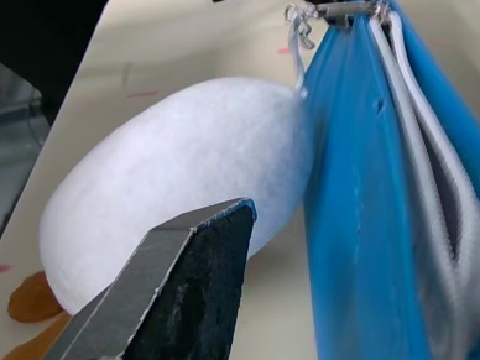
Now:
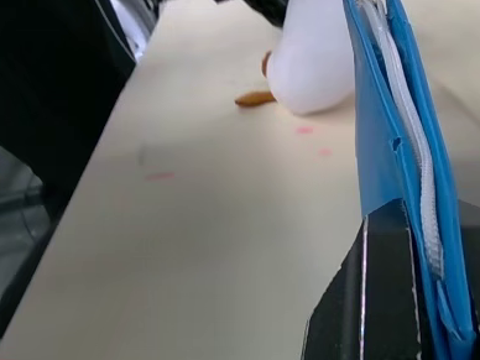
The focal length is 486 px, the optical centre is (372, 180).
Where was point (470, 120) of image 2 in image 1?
[449, 45]
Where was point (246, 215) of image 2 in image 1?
hidden
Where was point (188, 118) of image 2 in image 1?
[171, 34]
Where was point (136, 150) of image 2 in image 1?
[119, 67]
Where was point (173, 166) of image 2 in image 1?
[155, 84]
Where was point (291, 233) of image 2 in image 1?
hidden
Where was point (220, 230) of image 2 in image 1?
hidden
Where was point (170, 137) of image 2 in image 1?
[152, 55]
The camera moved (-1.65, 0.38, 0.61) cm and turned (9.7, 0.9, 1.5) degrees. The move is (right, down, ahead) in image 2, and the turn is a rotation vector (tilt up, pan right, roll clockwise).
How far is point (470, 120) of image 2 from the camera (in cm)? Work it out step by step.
In image 1: (449, 45)
Lens distortion: small
Corrected for the turn = (449, 45) rotated by (-9.7, -0.9, -1.5) degrees = (436, 129)
Parallax in x = 436 - 470 = -34 px
Pixels from centre = 436 - 372 = 64 px
Depth = (focal length * move right - pixels from centre * move ahead) / parallax = (486 * (-1.65) - 64 * 0.61) / (-34) = (-801.9 - 39.04) / (-34) = -840.94 / (-34) = 24.7 cm
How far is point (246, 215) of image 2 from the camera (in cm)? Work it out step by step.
In image 1: hidden, so can't triangulate
Estimated depth ≈ 21.3 cm
